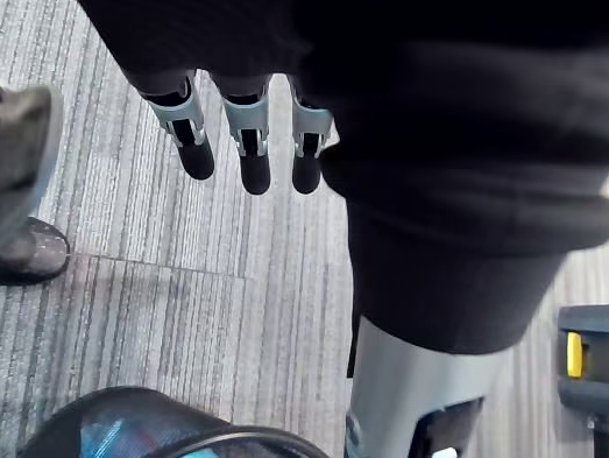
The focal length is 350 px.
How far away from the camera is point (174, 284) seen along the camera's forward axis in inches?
18.96

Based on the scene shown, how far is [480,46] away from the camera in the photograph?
0.050m

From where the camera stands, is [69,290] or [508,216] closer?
[508,216]

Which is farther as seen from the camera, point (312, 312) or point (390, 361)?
point (312, 312)

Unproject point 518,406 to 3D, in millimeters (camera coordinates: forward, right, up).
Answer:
(847, 538, -445)

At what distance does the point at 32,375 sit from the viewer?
1.316ft

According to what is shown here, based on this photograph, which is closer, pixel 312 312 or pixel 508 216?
pixel 508 216

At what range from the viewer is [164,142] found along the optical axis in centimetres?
49.5

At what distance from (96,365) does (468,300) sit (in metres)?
0.485

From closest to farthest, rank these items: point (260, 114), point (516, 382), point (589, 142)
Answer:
1. point (589, 142)
2. point (260, 114)
3. point (516, 382)

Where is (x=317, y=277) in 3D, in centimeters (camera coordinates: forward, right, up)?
(58.6, 2.2, -8.2)

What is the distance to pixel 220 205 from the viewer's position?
523mm

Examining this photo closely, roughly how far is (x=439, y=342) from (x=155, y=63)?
0.298ft

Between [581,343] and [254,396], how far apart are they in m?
0.939

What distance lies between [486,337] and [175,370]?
19.04 inches

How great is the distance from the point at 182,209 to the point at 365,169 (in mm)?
470

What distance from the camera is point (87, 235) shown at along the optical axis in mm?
443

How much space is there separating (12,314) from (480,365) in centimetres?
48.9

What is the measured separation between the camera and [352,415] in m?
0.085

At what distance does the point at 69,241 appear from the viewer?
1.423 ft

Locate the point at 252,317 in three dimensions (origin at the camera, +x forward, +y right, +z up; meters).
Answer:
(0.527, -0.078, -0.132)

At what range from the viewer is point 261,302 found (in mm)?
535

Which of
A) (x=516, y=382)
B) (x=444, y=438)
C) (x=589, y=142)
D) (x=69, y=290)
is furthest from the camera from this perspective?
(x=516, y=382)
